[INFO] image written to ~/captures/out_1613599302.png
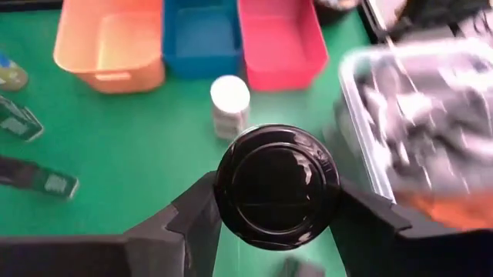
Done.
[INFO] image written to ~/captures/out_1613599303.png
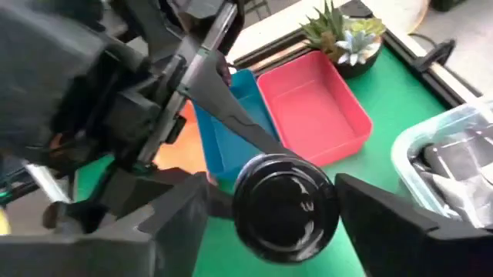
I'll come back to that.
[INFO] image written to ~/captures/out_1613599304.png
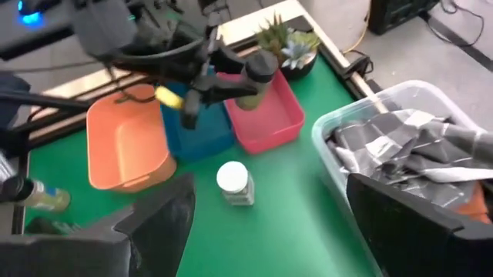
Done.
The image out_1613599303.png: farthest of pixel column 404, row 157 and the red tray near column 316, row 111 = the red tray near column 316, row 111
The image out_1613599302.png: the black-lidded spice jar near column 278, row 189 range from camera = 88 mm
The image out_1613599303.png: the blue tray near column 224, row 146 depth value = 487 mm
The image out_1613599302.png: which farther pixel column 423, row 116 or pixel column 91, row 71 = pixel column 91, row 71
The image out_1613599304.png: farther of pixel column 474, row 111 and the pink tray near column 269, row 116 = pixel column 474, row 111
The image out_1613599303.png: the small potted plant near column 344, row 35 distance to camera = 398 mm
